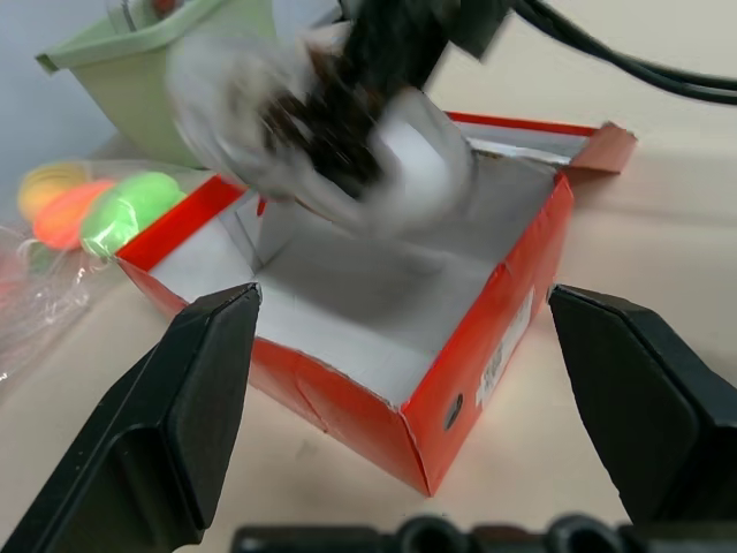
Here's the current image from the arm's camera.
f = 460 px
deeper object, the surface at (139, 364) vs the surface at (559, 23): the surface at (559, 23)
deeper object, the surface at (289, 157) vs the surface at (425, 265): the surface at (425, 265)
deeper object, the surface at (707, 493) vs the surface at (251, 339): the surface at (251, 339)
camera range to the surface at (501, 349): 0.210 metres
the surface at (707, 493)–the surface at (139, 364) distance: 0.083 metres
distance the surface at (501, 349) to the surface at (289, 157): 0.127 metres
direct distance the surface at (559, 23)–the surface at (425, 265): 0.145 metres
